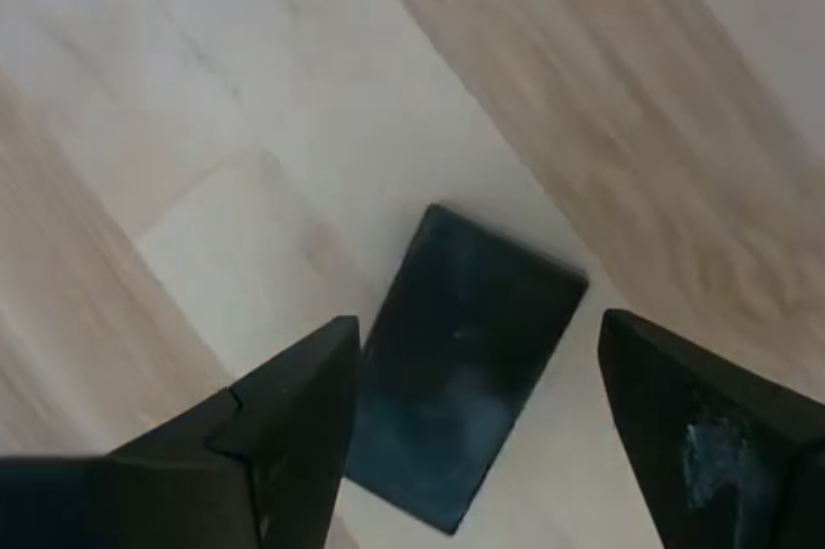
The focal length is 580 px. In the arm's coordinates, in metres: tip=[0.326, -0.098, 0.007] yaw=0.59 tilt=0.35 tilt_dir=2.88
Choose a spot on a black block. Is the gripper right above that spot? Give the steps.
Black block: pixel (461, 363)
Going straight down, the gripper lands at: (491, 327)
Offset right in the image ≈ -0.006 m
Offset up in the image ≈ -0.007 m
Image right, in the arm's axes = (cos(yaw), sin(yaw)) = (cos(0.59), sin(0.59)) = (0.831, 0.556)
Image up, in the arm's axes = (-sin(yaw), cos(yaw)) = (-0.556, 0.831)
Move = offset right · image right + offset up · image up = -0.006 · (0.831, 0.556) + (-0.007) · (-0.556, 0.831) = (-0.001, -0.009) m
Goal = tip + move = (0.326, -0.098) + (-0.001, -0.009) = (0.325, -0.107) m
Length of the move = √((-0.001)² + (-0.009)²) = 0.009 m
Lined up (within 0.02 m)? 0.009 < 0.02, so yes
